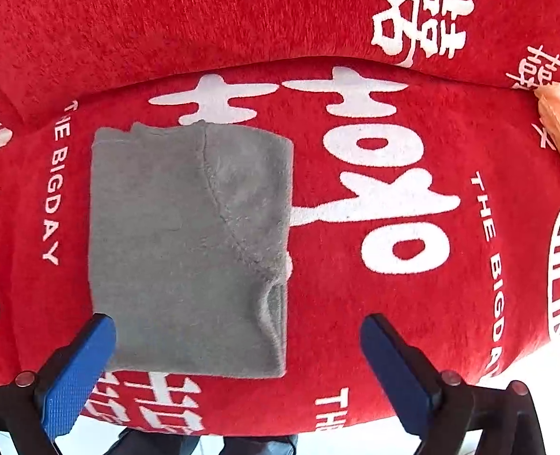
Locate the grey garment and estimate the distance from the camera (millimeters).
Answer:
[188, 242], 280 millimeters

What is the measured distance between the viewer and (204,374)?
0.271 meters

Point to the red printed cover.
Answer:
[410,336]

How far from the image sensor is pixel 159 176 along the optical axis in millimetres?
297

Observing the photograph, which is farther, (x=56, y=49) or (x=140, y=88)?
(x=140, y=88)

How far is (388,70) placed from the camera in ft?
1.308

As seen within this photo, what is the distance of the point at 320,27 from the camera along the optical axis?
1.002 feet

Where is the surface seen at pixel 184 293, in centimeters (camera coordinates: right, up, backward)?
(-9.4, -6.6, -27.4)

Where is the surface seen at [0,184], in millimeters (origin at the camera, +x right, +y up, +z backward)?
(-529, 89, -361)

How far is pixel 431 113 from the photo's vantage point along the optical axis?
0.388 meters

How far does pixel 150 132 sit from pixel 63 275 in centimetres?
22.9

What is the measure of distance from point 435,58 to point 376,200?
0.269 meters

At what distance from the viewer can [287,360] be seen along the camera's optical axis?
11.94 inches

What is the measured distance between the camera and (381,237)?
0.331 metres

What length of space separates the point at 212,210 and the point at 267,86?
217 millimetres

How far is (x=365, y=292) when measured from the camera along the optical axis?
317 mm

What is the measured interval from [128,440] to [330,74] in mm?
676
